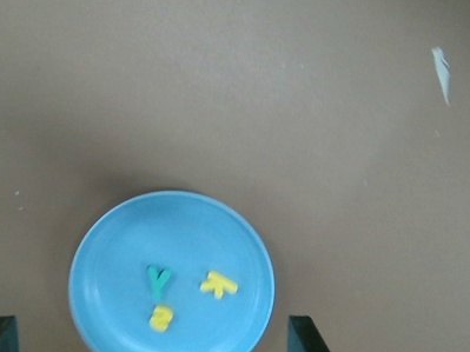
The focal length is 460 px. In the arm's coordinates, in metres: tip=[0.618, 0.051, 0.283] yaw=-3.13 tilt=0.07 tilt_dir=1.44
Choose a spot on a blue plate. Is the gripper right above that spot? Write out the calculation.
Blue plate: pixel (112, 325)
Going straight down, the gripper lands at: (175, 171)
Gap right in the picture ≈ -0.066 m
Gap up in the picture ≈ -0.154 m
Picture right, in the arm's axes = (cos(yaw), sin(yaw)) = (cos(-3.13), sin(-3.13)) = (-1.000, -0.012)
Picture up, in the arm's axes = (-sin(yaw), cos(yaw)) = (0.012, -1.000)
Move = gap right * picture right + gap up * picture up = -0.066 * (-1.000, -0.012) + (-0.154) * (0.012, -1.000) = (0.064, 0.155) m
Target = tip + move = (0.618, 0.051) + (0.064, 0.155) = (0.682, 0.206) m
Length of the move = sqrt(0.064^2 + 0.155^2) = 0.168 m
Lined up (within 0.02 m)? 0.168 >= 0.02, so no
